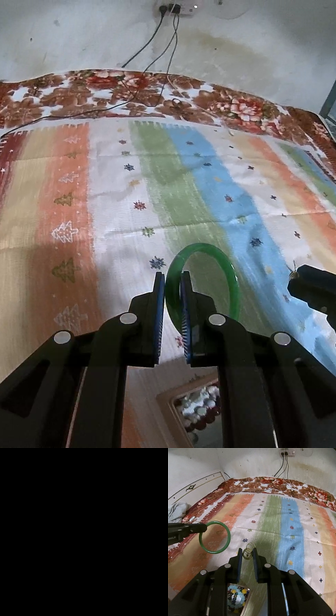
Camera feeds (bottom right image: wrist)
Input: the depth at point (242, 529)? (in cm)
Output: 36.1 cm
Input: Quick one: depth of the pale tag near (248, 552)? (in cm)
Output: 12.0 cm
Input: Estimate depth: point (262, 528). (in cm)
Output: 35.7 cm
